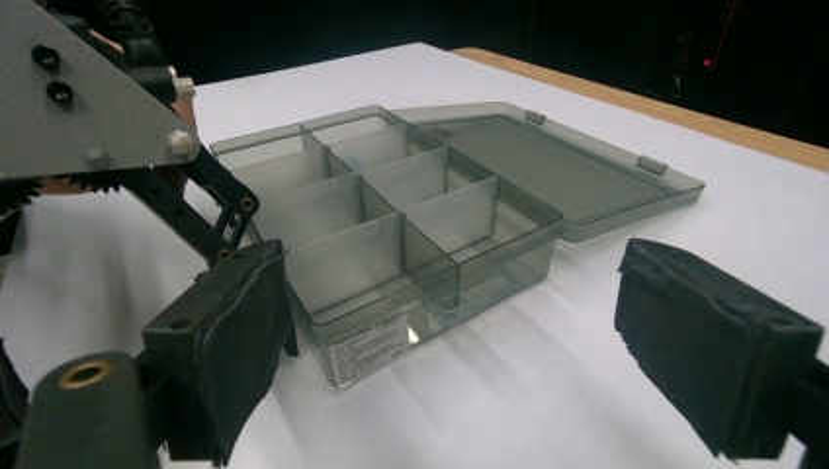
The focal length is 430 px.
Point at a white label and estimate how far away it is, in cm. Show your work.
Pixel: (372, 346)
Endpoints: (334, 367), (407, 330)
Size in the image = sqrt((407 - 334)^2 + (367 - 330)^2) = 82 px
True size ≈ 3.4 cm
Distance = focal length * true size / size in the image = 430 * 3.4 / 82 = 17.8 cm
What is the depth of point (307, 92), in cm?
49.4
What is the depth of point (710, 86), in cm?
165.4
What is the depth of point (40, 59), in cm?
9.2
